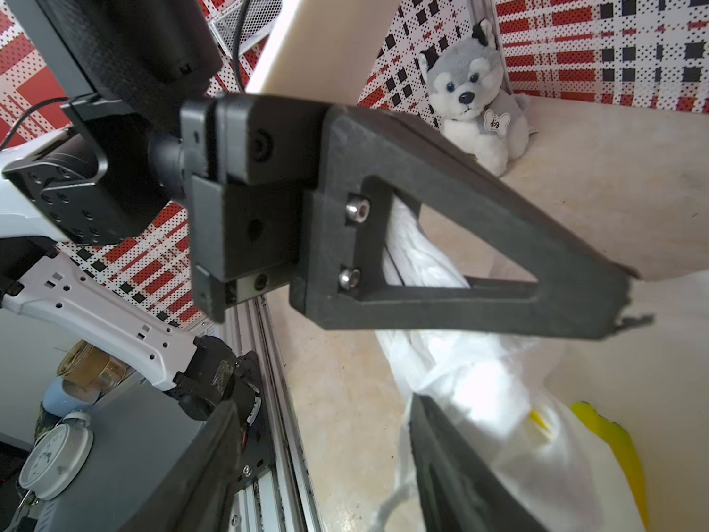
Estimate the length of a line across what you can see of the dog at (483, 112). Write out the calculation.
Actual span ≈ 20.4 cm
Opposite edges: (450, 47), (508, 161)
Apparent span = √((508 - 450)² + (161 - 47)²) = 128 px
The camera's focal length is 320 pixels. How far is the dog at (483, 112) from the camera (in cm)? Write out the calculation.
Depth = focal length · actual span / apparent span = 320 · 20.4 / 128 = 51.0 cm
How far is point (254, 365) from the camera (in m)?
0.556
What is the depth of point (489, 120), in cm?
52.1
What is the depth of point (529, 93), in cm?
71.5
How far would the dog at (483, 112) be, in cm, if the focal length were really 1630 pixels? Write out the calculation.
Depth = focal length · actual span / apparent span = 1630 · 20.4 / 128 = 259.8 cm
